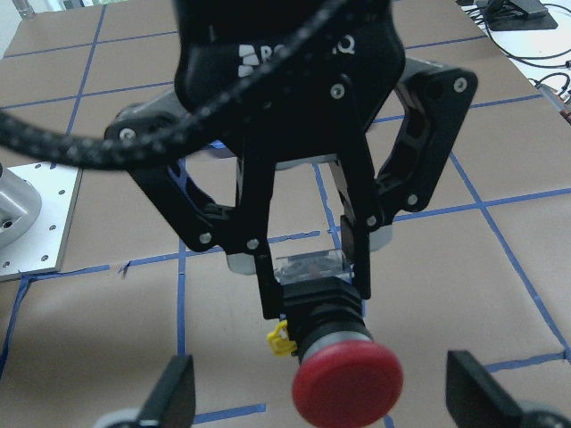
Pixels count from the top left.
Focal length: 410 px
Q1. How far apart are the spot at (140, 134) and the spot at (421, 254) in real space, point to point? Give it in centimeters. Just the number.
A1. 53.1

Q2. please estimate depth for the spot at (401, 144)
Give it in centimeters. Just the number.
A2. 19.3

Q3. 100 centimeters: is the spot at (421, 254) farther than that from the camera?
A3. No

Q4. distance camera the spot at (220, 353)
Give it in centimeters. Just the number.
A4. 53.8

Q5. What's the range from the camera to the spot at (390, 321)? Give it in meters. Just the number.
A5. 0.549

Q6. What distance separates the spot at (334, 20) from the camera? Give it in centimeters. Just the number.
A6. 12.9

